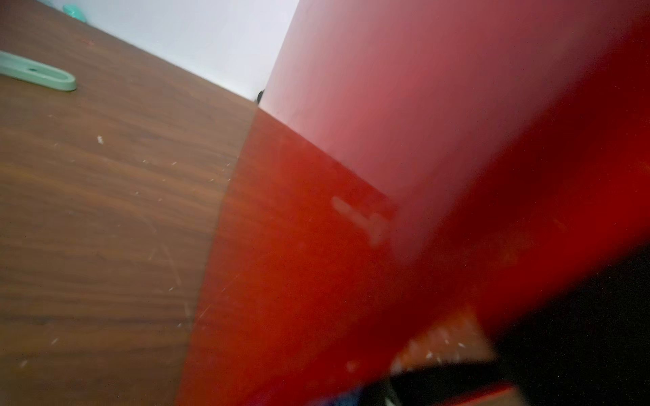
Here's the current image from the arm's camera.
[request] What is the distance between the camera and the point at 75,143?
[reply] Its depth is about 0.17 metres.
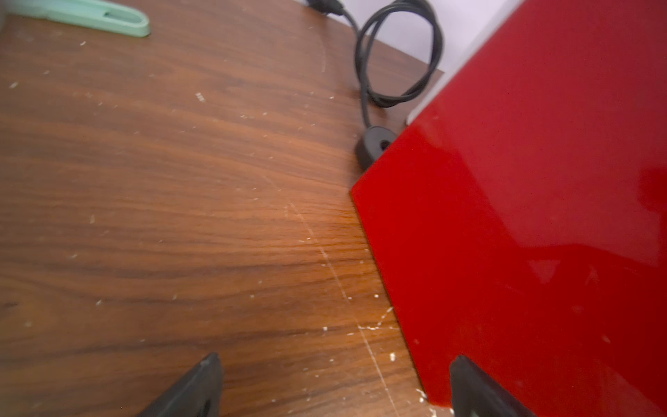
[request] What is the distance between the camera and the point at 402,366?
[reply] Its depth is about 0.18 metres.
